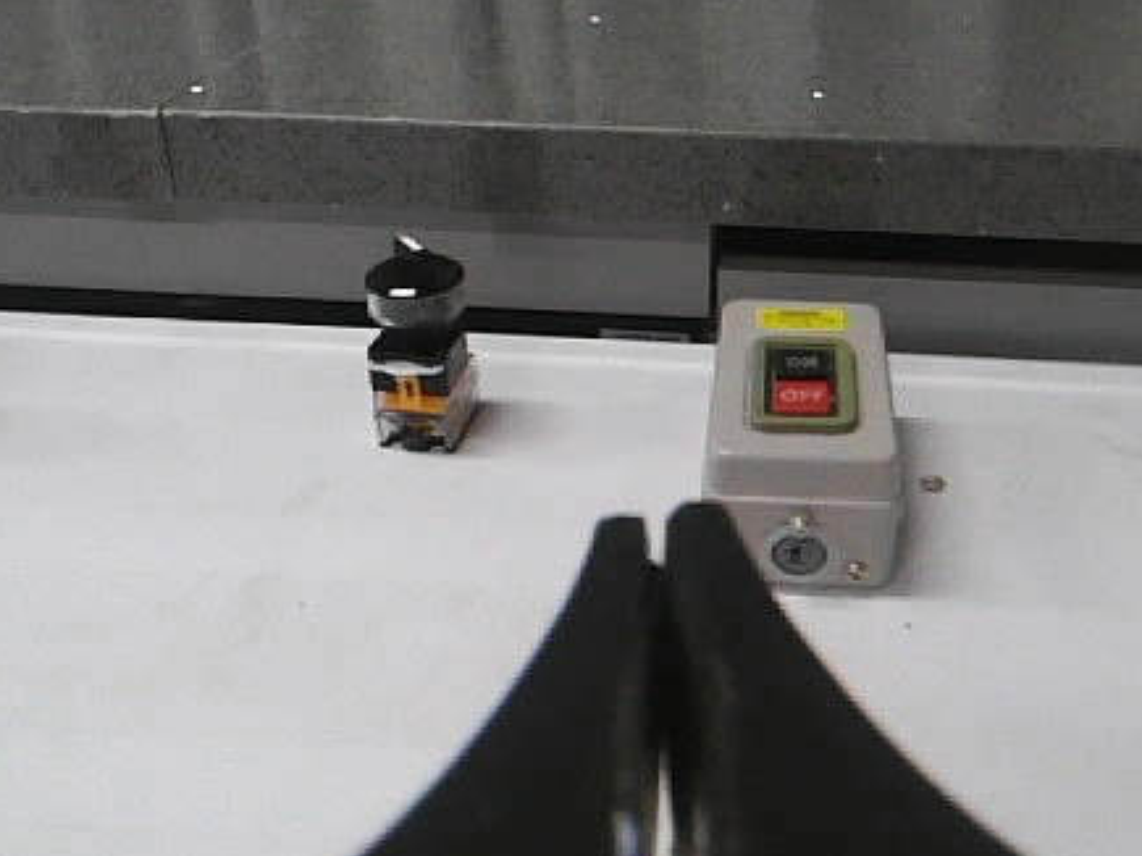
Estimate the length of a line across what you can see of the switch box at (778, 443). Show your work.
True span: about 5.6 cm
Edges: (707, 443), (896, 443)
Apparent span = 896 - 707 = 189 px
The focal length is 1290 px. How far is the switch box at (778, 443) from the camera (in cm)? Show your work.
Distance from the camera = focal length * true span / apparent span = 1290 * 5.6 / 189 = 38.2 cm
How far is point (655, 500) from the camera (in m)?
0.444
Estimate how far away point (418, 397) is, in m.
0.459
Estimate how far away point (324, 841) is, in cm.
31.8
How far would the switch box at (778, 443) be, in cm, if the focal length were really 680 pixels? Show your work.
Distance from the camera = focal length * true span / apparent span = 680 * 5.6 / 189 = 20.1 cm
